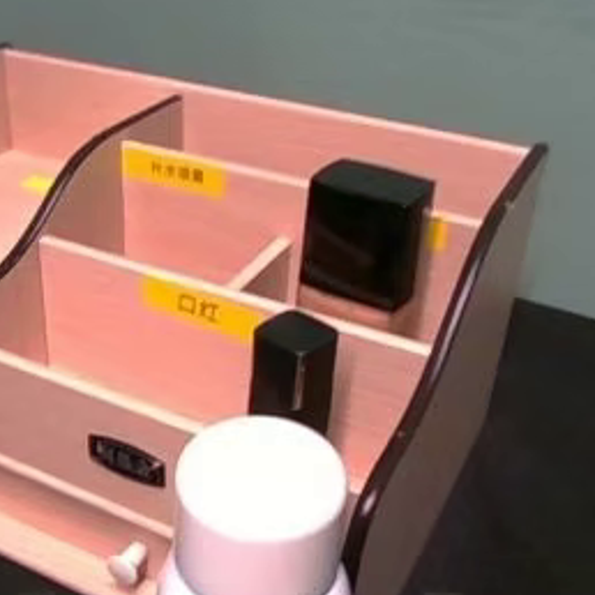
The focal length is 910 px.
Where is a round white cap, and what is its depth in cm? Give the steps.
Location: (261, 483)
Edges: (178, 515), (342, 515)
Apparent size = 342 - 178 = 164 px
Actual size ≈ 3.2 cm
Depth = focal length * actual size / apparent size = 910 * 3.2 / 164 = 17.8 cm
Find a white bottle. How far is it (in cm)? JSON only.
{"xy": [252, 586], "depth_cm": 17.8}
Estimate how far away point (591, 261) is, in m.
0.523
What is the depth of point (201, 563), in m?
0.181
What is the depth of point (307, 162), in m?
0.408
